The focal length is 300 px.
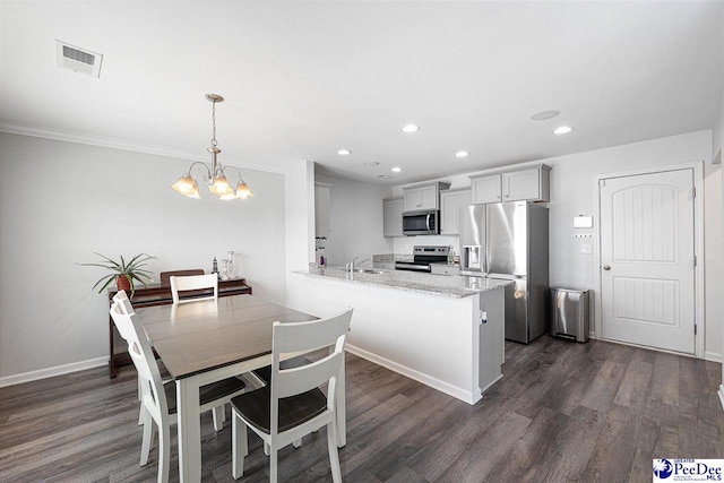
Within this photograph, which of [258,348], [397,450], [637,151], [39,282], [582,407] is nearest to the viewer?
[258,348]

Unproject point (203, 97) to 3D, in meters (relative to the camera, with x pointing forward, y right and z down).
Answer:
(2.32, -1.23, -1.11)

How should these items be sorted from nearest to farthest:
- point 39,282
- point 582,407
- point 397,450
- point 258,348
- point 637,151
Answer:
1. point 258,348
2. point 397,450
3. point 582,407
4. point 39,282
5. point 637,151

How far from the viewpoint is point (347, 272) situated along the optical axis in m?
3.73

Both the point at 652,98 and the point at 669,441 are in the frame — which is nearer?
the point at 669,441

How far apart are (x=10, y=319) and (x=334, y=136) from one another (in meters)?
3.58

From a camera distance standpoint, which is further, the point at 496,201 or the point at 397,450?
the point at 496,201

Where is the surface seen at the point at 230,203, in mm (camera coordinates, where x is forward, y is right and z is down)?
(4121, -1817, -530)

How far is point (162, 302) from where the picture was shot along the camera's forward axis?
3217 millimetres

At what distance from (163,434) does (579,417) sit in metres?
2.67

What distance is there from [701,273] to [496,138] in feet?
8.53

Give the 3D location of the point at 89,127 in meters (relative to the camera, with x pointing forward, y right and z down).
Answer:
(2.91, -2.65, -1.11)

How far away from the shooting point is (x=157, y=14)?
4.76ft

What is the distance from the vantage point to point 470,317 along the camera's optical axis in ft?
7.75

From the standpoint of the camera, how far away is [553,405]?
91.9 inches

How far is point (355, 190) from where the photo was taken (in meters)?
5.80

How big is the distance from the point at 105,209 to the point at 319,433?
128 inches

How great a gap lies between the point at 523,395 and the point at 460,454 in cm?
99

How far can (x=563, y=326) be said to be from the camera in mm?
3830

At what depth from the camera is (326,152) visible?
3.79m

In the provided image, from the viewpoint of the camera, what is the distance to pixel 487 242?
4.12 meters

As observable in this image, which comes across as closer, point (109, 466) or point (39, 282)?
point (109, 466)

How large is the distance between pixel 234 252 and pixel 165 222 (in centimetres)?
90
